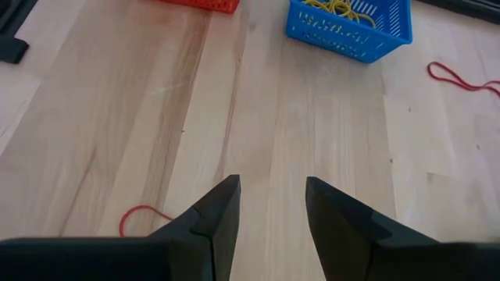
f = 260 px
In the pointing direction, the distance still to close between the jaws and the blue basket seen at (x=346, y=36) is 232 millimetres.
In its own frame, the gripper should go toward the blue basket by 102 millimetres right and 68 millimetres up.
